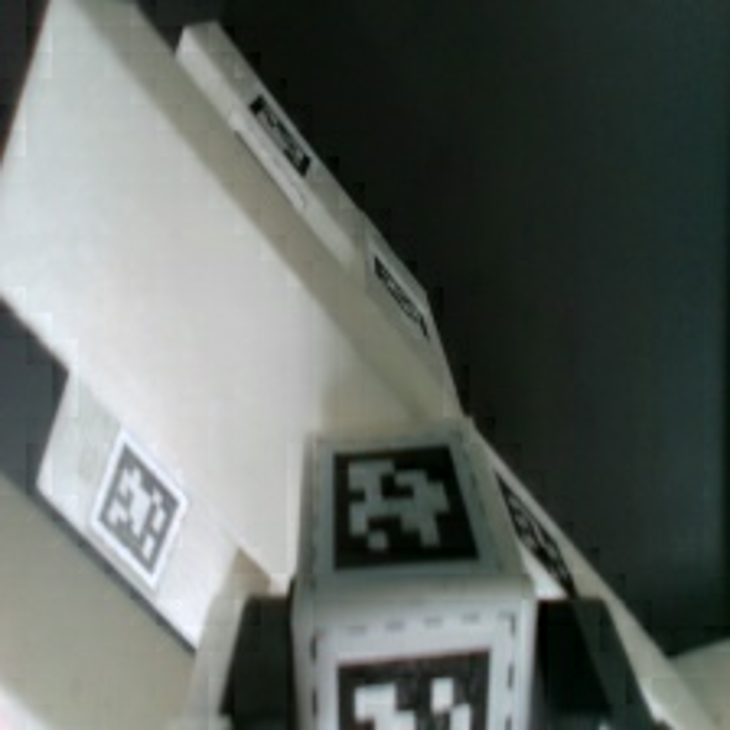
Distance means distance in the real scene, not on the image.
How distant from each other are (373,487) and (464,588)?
0.017m

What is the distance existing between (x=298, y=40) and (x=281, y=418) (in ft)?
0.356

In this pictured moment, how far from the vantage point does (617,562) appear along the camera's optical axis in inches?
8.47

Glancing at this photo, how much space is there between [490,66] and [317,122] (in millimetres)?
61

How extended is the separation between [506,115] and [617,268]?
0.178ft

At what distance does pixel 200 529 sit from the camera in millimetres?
169

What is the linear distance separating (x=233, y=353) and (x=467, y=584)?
0.153 feet

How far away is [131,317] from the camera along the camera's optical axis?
0.087 m

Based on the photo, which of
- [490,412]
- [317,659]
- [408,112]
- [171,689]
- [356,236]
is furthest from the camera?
[490,412]

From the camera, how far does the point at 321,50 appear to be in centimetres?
17.7

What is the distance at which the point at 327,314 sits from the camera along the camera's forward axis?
8.9 cm

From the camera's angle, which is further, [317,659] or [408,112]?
[408,112]

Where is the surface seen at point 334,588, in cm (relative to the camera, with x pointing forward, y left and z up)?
(6.3, 0.4, -1.6)

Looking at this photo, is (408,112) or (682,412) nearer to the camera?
(408,112)

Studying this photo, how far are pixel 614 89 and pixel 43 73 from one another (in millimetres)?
172

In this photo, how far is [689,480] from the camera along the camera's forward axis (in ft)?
0.686

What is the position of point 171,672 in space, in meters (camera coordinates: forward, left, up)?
(0.125, 0.048, -0.043)

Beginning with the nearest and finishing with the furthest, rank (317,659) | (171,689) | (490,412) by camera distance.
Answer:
(317,659)
(171,689)
(490,412)

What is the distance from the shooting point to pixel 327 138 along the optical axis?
0.182 meters

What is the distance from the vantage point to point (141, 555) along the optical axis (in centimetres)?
17.1

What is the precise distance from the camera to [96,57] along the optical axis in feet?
0.265

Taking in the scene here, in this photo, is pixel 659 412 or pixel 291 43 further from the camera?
pixel 659 412

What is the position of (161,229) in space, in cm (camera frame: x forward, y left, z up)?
(8.5, 3.4, 1.2)
